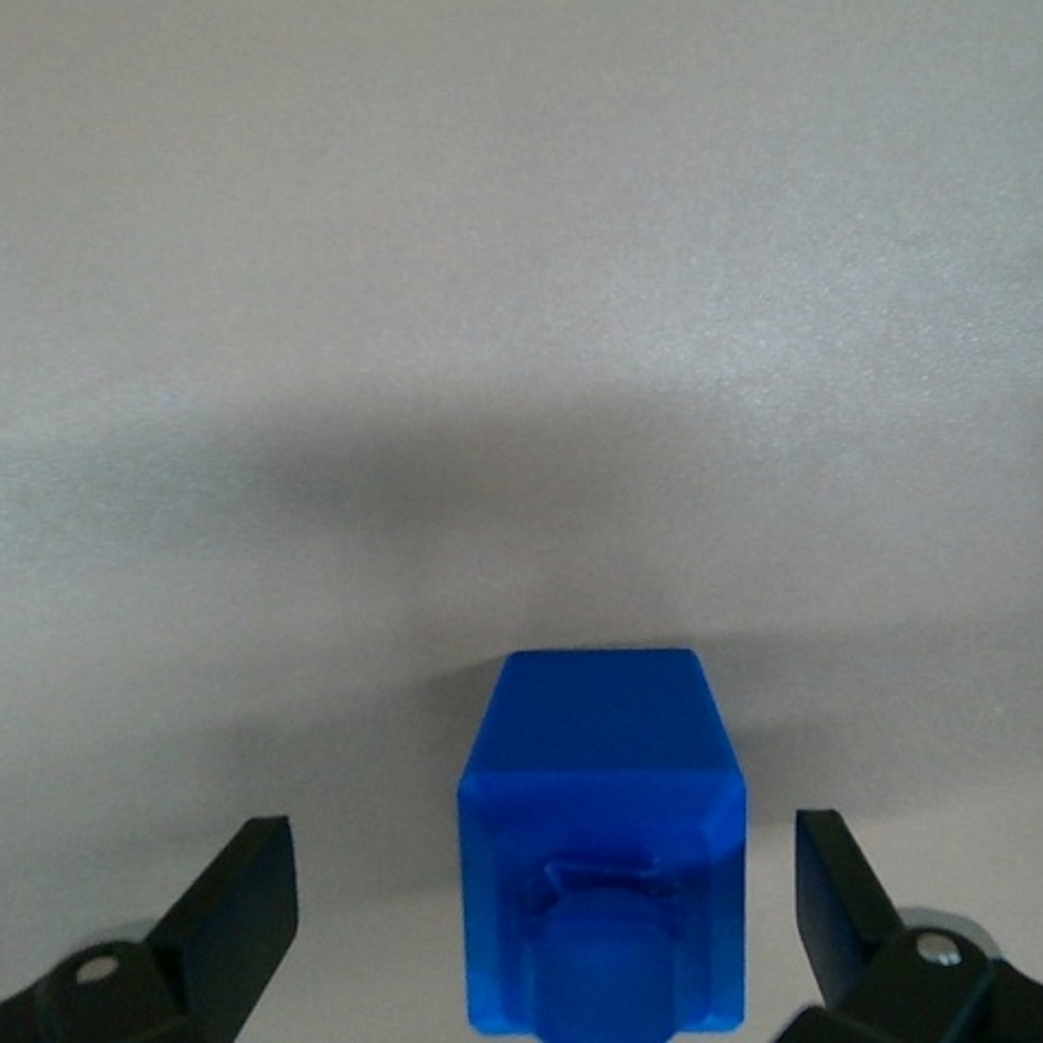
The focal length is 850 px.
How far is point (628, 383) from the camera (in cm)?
19.6
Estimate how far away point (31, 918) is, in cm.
21.1
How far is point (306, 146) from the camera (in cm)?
19.0
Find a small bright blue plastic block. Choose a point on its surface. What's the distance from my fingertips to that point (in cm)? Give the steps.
Where the fingertips would meet: pixel (552, 807), depth: about 15.5 cm
Small bright blue plastic block: pixel (604, 795), depth: about 13.6 cm
Ahead = object depth - fingertip depth = 13.6 - 15.5 = -1.9 cm
Right of the fingertips: about 0.9 cm
Down from the fingertips: about -0.9 cm
Straight-line distance = sqrt(ahead^2 + right^2 + down^2) = sqrt((-1.9)^2 + 0.9^2 + (-0.9)^2) = 2.3 cm
